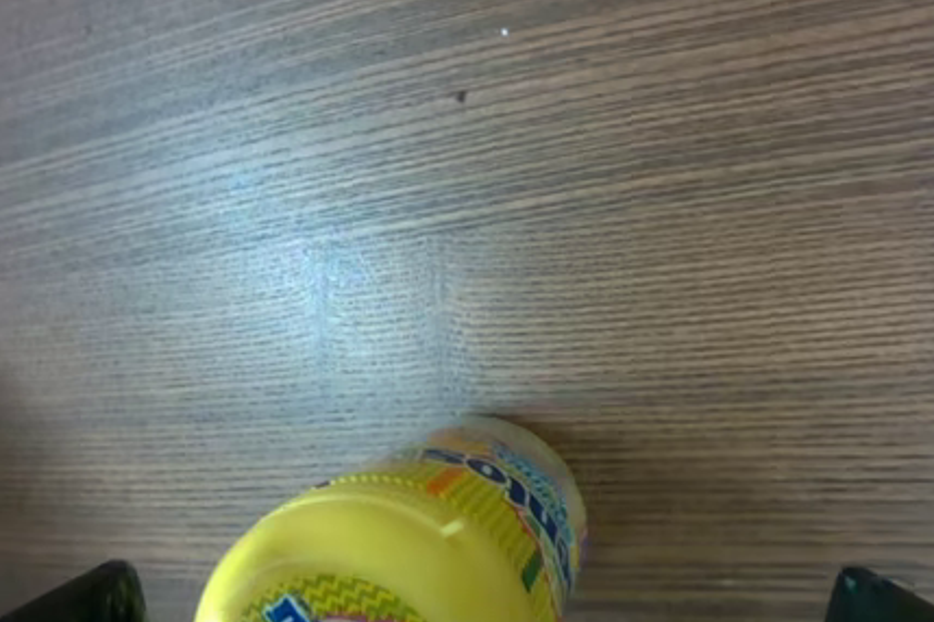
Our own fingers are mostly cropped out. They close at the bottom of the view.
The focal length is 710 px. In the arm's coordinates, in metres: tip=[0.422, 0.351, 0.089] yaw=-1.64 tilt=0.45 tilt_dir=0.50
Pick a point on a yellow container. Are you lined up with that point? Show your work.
Yellow container: at (388, 592)
Going straight down, the gripper lands at: (517, 544)
Offset right in the image ≈ -0.015 m
Offset up in the image ≈ -0.002 m
Image right, in the arm's axes = (cos(yaw), sin(yaw)) = (cos(-1.64), sin(-1.64)) = (-0.069, -0.998)
Image up, in the arm's axes = (-sin(yaw), cos(yaw)) = (0.998, -0.069)
Move = offset right × image right + offset up × image up = -0.015 × (-0.069, -0.998) + (-0.002) × (0.998, -0.069) = (-0.001, 0.015) m
New position = tip + move = (0.422, 0.351) + (-0.001, 0.015) = (0.421, 0.366) m
Distance to move = √((-0.001)² + 0.015²) = 0.015 m
Lined up (within 0.02 m)? 0.015 < 0.02, so yes
